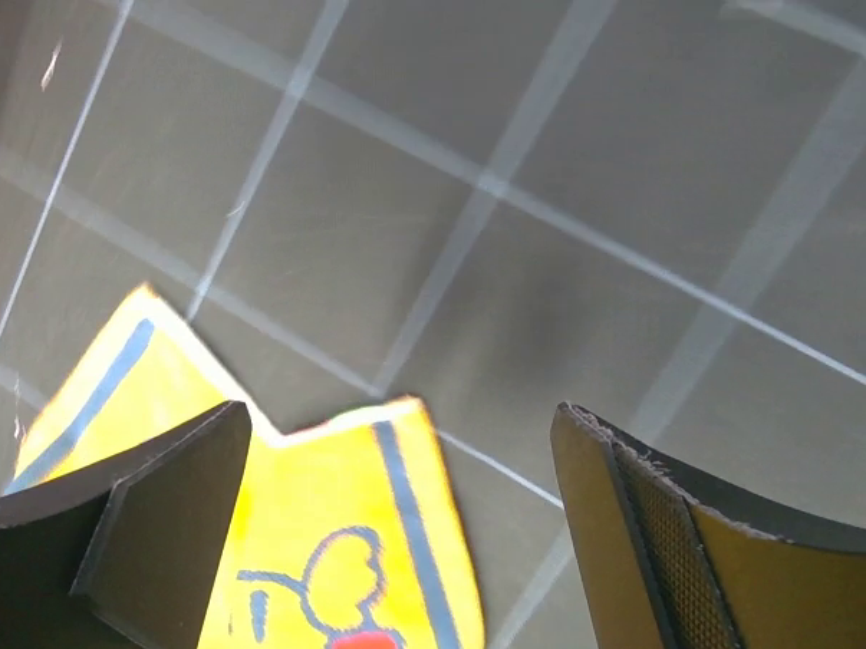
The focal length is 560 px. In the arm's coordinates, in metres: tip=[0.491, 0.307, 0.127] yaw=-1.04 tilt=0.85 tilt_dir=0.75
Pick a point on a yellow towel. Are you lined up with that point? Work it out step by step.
Yellow towel: at (343, 589)
Spot straight below the gripper: (457, 372)
Offset right in the picture ~ -0.053 m
Offset up in the picture ~ -0.106 m
Picture right, in the arm's axes = (cos(yaw), sin(yaw)) = (cos(-1.04), sin(-1.04)) = (0.506, -0.862)
Picture up, in the arm's axes = (-sin(yaw), cos(yaw)) = (0.862, 0.506)
Move = offset right * picture right + offset up * picture up = -0.053 * (0.506, -0.862) + (-0.106) * (0.862, 0.506) = (-0.118, -0.008) m
Goal = tip + move = (0.491, 0.307) + (-0.118, -0.008) = (0.373, 0.299) m
Length of the move = sqrt((-0.118)**2 + (-0.008)**2) = 0.118 m
Lined up (within 0.02 m)? 0.118 >= 0.02, so no
